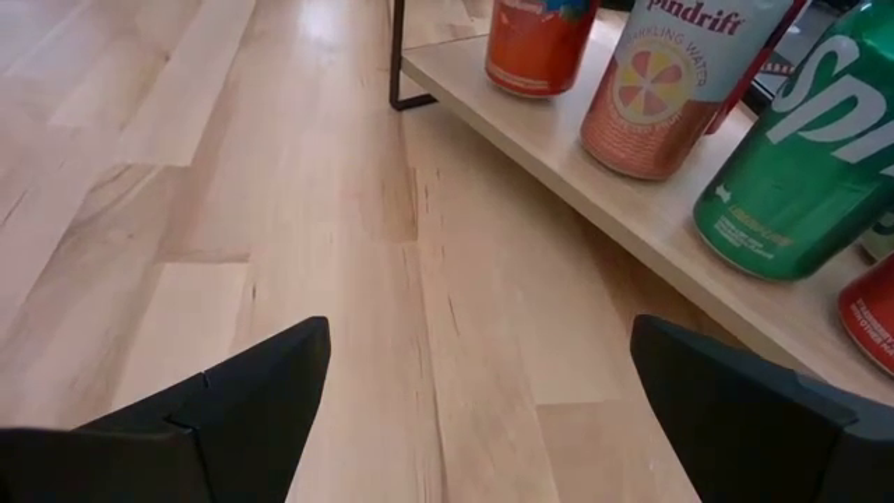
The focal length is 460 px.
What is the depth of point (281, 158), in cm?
30.0
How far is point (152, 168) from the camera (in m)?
0.273
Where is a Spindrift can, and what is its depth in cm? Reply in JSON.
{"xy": [671, 84], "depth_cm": 22.7}
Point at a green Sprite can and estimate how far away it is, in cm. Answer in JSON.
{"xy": [803, 154], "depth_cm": 18.7}
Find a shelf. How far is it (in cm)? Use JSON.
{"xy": [613, 210], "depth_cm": 25.2}
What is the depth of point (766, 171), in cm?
20.1
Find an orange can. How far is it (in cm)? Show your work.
Position in the image: (538, 41)
Edge pixels: (488, 43), (584, 50)
Apparent size = √((584 - 488)² + (50 - 43)²) = 96 px
Real size ≈ 6.4 cm
Distance from the camera = focal length × real size / apparent size = 460 × 6.4 / 96 = 30.7 cm
